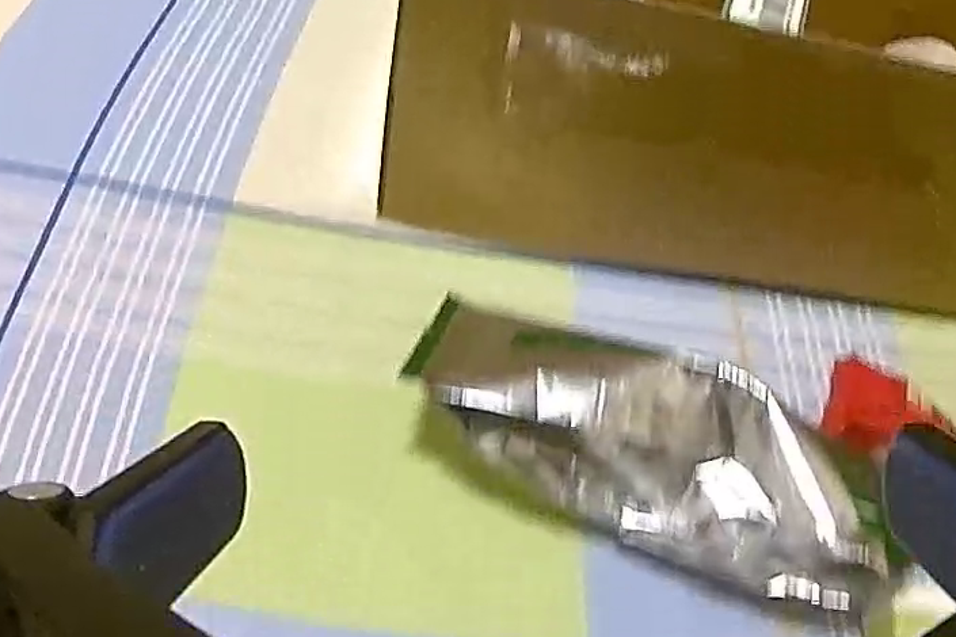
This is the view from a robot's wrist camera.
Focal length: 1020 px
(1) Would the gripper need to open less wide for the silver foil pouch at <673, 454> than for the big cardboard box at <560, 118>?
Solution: Yes.
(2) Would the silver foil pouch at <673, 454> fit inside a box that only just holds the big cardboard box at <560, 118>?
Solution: Yes.
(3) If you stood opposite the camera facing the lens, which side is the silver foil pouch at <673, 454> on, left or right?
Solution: Left.
